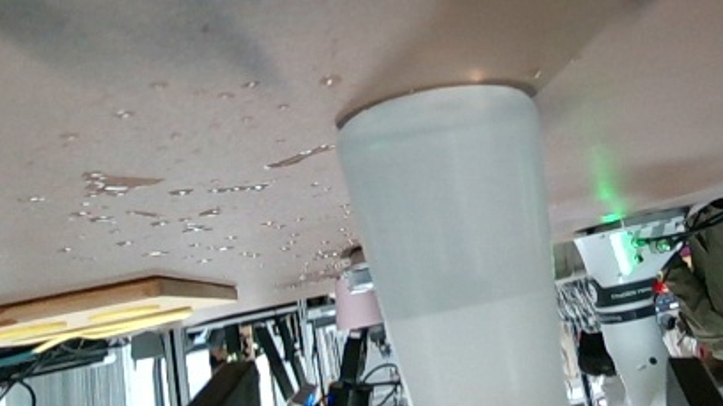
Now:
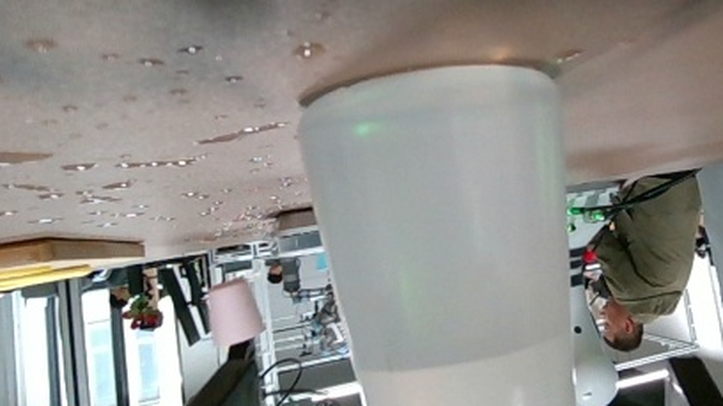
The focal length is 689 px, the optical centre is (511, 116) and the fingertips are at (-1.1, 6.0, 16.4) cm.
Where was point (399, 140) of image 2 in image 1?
[406, 154]
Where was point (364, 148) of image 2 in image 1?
[381, 161]
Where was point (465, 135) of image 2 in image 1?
[455, 148]
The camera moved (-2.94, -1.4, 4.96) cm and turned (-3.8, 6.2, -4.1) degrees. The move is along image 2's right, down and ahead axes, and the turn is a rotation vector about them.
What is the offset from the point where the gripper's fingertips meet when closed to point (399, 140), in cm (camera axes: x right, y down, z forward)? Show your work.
Same point in image 1: (406, 154)
Lens distortion: small
Corrected for the turn = (406, 154) rotated by (3.8, -6.2, 4.1) degrees = (327, 98)
Parallax in x = 327 - 399 = -72 px
Pixels from centre = 327 - 511 = -184 px
Depth = (focal length * move right - pixels from centre * move ahead) / parallax = (689 * (-2.94) - (-184) * 4.96) / (-72) = (-2025.66 - (-912.64)) / (-72) = -1113.02 / (-72) = 15.5 cm
Right of the camera = (x - centre x) * depth / focal length = (399 - 511) * 15.5 / 689 = -2.5 cm
Down from the camera = (y - centre y) * depth / focal length = (140 - 116) * 15.5 / 689 = 0.5 cm
Offset = (right, down, depth) - fingertips = (-2.5, 0.5, 15.5) - (-1.1, 6.0, 16.4) = (-1.4, -5.5, -0.9) cm
Between the fingers? no
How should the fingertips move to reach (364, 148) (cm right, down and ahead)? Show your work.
Same point in image 1: (381, 161)
Lens distortion: small
Corrected for the turn = (381, 161) rotated by (3.8, -6.2, 4.1) degrees = (301, 103)
Parallax in x = 301 - 364 = -63 px
Pixels from centre = 301 - 511 = -210 px
Depth = (focal length * move right - pixels from centre * move ahead) / parallax = (689 * (-2.94) - (-210) * 4.96) / (-63) = (-2025.66 - (-1041.6)) / (-63) = -984.06 / (-63) = 15.6 cm
Right of the camera = (x - centre x) * depth / focal length = (364 - 511) * 15.6 / 689 = -3.3 cm
Down from the camera = (y - centre y) * depth / focal length = (148 - 116) * 15.6 / 689 = 0.7 cm
Offset = (right, down, depth) - fingertips = (-3.3, 0.7, 15.6) - (-1.1, 6.0, 16.4) = (-2.2, -5.3, -0.8) cm
Between the fingers? no
